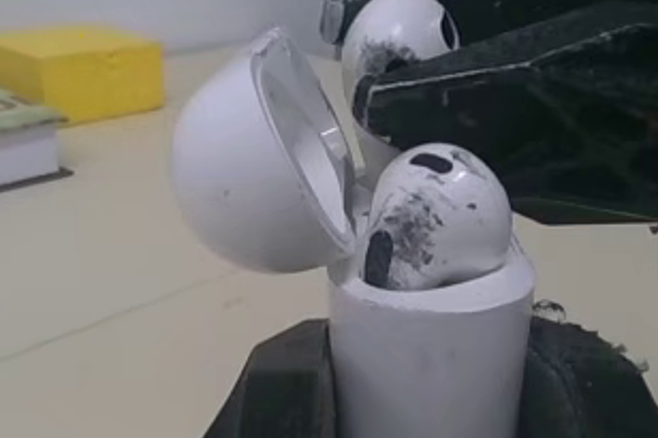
Someone behind the camera is looking at the lid. Which way should they turn their head to see the small white plastic earbud @ (x=441, y=225), right or left? right
If I poke the left side of the small white plastic earbud @ (x=441, y=225), as seen in the image, does it move closer to the lid? no
